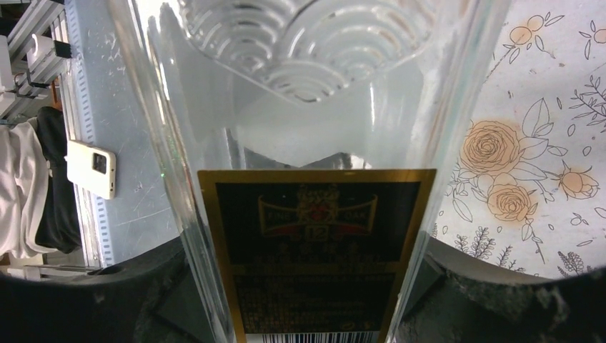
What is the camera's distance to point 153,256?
8.6 cm

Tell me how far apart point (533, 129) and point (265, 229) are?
221 millimetres

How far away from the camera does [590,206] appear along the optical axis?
194mm

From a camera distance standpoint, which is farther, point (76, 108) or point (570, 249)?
point (76, 108)

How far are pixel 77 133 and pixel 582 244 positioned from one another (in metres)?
0.731

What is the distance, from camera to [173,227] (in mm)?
432

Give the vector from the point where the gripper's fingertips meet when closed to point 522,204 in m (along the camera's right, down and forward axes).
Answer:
(0.152, 0.002, 0.065)

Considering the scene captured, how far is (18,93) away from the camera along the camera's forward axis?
63.4 cm

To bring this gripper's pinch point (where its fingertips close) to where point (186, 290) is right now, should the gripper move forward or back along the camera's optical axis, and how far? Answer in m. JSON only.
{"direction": "back", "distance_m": 0.066}

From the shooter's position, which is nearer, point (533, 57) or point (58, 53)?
point (533, 57)

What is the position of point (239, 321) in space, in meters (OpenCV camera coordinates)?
(-0.017, 0.038, 0.081)

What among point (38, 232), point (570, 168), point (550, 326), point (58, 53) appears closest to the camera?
point (550, 326)

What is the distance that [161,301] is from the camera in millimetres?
70

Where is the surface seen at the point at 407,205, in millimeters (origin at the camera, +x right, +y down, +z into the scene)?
(20, 6, 62)

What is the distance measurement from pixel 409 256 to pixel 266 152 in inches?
1.60

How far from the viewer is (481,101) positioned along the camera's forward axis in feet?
0.729

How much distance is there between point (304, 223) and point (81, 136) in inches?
26.22

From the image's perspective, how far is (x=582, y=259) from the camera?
0.650 ft

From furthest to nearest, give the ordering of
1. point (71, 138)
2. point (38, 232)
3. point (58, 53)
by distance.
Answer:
1. point (38, 232)
2. point (71, 138)
3. point (58, 53)

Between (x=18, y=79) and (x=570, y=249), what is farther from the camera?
(x=18, y=79)

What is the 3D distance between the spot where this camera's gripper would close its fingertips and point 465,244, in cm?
15.4

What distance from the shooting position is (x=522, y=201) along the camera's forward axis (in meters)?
0.214

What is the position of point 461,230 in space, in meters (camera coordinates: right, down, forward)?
(0.119, 0.043, 0.236)

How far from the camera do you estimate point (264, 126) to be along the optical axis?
0.053 m

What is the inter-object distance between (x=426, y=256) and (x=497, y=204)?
172mm

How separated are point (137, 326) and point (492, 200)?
23.5cm

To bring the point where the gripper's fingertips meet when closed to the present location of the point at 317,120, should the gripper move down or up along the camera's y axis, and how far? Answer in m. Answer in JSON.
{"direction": "up", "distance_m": 0.028}
